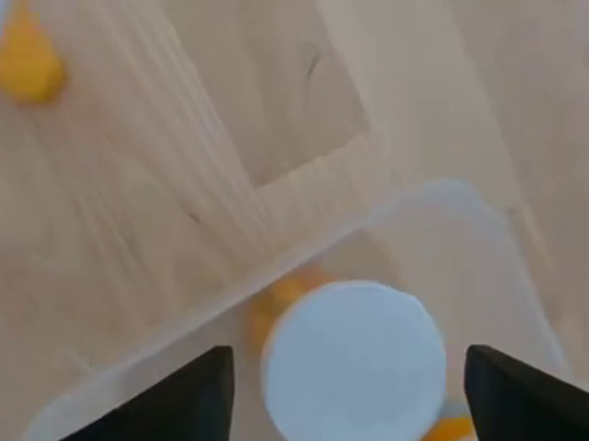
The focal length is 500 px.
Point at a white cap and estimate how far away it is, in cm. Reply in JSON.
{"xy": [354, 351], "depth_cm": 11.6}
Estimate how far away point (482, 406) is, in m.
0.096
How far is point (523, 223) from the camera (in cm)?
19.6
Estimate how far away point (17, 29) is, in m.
0.125
